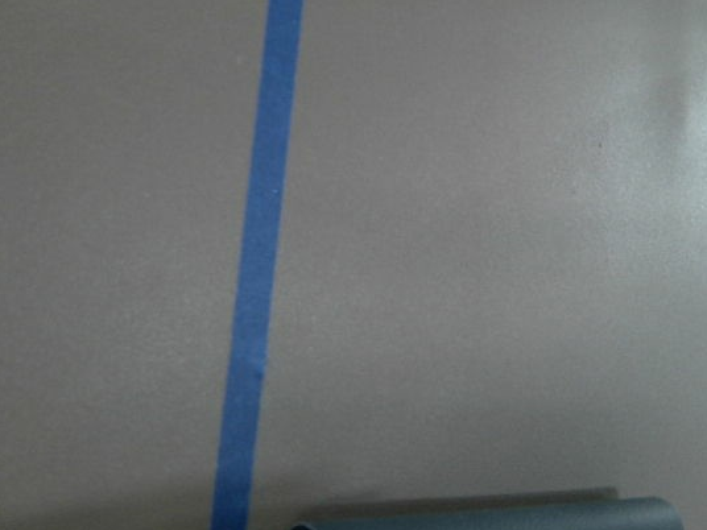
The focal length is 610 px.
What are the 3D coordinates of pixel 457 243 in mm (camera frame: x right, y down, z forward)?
(35, -7, 206)

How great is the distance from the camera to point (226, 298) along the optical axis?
159mm

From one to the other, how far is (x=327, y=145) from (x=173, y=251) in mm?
54

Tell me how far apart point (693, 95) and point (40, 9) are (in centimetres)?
28.7

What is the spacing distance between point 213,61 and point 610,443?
21.9 centimetres

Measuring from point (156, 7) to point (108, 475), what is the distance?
0.366ft

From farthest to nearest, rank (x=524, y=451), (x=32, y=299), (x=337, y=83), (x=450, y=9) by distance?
(x=524, y=451), (x=450, y=9), (x=337, y=83), (x=32, y=299)

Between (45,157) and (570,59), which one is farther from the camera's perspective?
(570,59)

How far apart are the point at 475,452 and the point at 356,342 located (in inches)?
2.60

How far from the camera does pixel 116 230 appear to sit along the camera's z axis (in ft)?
0.471

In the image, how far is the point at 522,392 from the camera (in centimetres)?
22.5

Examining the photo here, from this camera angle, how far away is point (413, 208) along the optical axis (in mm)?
194

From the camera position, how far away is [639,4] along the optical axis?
0.881ft

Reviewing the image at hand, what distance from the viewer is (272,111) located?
0.546ft

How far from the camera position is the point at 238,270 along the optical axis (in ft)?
0.528

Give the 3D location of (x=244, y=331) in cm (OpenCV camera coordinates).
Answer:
(-2.9, 1.8, 16.2)

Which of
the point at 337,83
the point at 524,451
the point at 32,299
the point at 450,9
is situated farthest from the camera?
the point at 524,451

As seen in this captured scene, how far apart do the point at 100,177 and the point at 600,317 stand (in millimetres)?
201

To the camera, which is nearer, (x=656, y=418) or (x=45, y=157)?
(x=45, y=157)

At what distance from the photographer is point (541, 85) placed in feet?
0.755

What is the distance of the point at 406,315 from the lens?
0.634 ft

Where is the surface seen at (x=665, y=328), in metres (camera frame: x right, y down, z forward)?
(0.148, 0.030, 0.282)

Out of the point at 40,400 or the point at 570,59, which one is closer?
the point at 40,400
